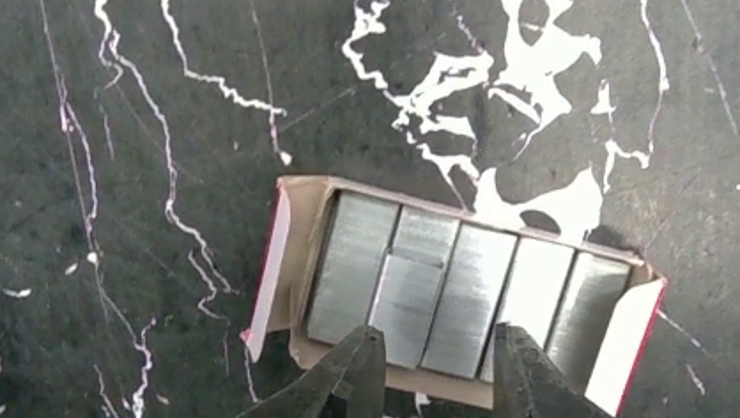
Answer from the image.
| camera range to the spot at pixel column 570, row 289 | 0.161 meters |
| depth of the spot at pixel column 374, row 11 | 0.156 meters |
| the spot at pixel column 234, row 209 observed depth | 0.169 meters |
